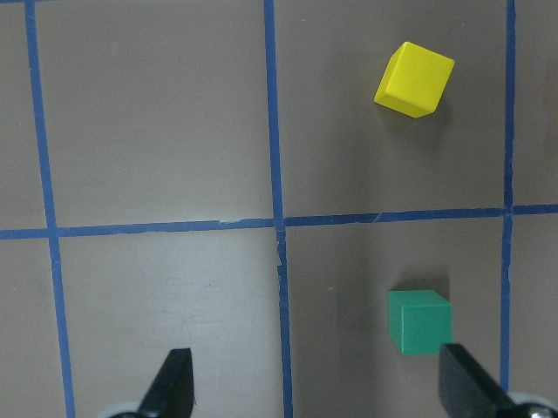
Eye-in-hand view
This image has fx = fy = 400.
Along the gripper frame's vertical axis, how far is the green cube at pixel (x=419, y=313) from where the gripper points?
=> 65 millimeters down
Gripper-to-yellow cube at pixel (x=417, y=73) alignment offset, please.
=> 109 millimeters to the right / 158 millimeters up
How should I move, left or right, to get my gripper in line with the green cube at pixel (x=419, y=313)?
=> right
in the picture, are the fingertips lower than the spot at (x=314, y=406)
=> no
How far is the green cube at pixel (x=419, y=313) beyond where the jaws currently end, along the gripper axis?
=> 221 millimeters
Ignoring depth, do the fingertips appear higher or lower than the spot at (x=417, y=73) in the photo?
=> lower
